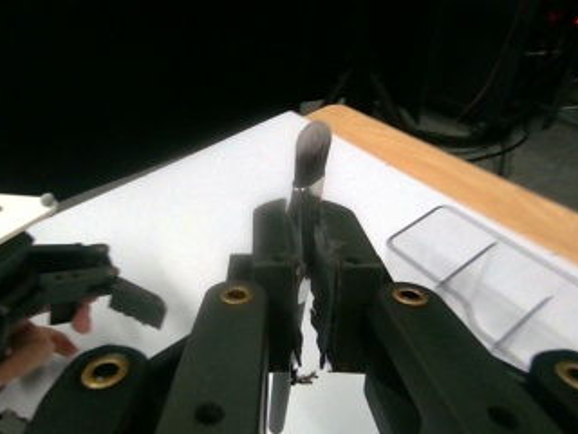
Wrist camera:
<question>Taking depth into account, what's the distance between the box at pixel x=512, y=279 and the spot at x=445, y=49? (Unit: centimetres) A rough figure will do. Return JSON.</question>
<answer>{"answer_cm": 147}</answer>
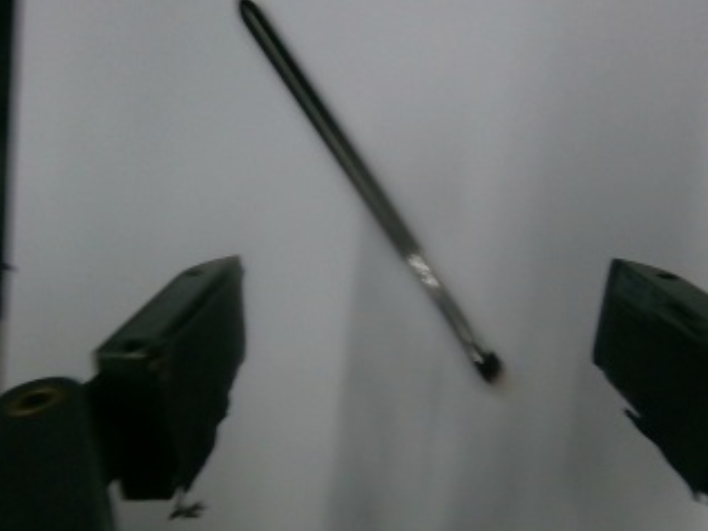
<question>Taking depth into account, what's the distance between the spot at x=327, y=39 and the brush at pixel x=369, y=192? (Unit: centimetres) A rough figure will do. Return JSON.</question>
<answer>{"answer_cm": 5}</answer>
